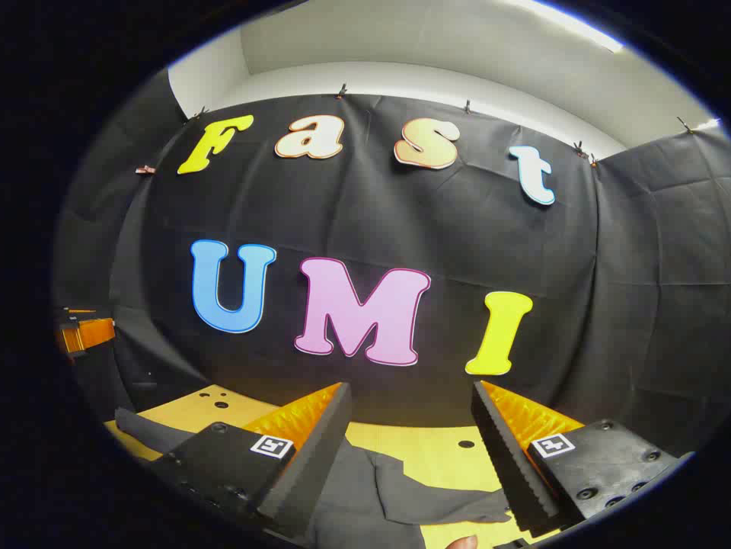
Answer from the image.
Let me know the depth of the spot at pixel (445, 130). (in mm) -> 757
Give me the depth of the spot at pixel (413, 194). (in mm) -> 697
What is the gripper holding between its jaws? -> Nothing
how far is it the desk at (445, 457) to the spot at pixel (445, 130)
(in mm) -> 1269
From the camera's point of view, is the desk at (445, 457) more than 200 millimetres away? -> Yes
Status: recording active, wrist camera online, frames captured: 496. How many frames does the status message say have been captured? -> The status message says 496 frames have been captured.
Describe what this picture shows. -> An open two-jaw gripper is above a light-coloured table, facing a black backdrop with colourful letters spelling "Fast UMI".
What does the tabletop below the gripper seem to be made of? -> Wood
